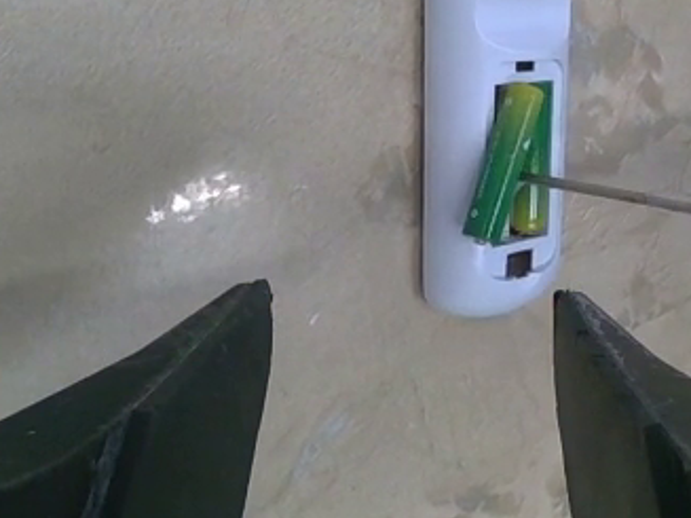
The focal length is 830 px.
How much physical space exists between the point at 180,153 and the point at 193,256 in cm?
2.5

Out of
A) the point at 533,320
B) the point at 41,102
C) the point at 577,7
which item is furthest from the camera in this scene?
the point at 533,320

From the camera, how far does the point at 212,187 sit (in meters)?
0.202

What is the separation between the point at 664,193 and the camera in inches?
11.43

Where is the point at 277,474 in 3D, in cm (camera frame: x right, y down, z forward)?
(-1.7, 5.8, 23.4)

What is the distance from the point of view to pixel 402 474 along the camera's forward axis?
258mm

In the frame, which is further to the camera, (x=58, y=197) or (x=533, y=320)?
(x=533, y=320)

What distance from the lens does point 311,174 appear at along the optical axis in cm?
21.4

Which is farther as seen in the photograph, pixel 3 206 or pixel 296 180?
pixel 296 180

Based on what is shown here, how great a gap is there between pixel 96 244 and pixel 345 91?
7.1 cm

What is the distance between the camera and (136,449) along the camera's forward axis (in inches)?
3.53

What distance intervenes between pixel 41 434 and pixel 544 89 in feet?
0.559

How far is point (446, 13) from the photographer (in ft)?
0.687

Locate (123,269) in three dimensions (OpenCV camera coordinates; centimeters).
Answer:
(-5.0, 0.2, 19.6)

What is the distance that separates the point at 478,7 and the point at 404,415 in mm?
122

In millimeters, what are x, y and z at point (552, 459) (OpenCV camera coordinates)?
(74, 71, 295)

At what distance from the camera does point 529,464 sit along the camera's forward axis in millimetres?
288

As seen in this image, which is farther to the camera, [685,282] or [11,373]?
[685,282]

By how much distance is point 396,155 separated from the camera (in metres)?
0.226

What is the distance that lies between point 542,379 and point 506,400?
0.016 m

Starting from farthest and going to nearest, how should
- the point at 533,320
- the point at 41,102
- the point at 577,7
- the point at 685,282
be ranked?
the point at 685,282
the point at 533,320
the point at 577,7
the point at 41,102

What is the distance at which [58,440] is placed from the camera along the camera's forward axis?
0.283ft

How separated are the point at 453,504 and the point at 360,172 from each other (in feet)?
0.391
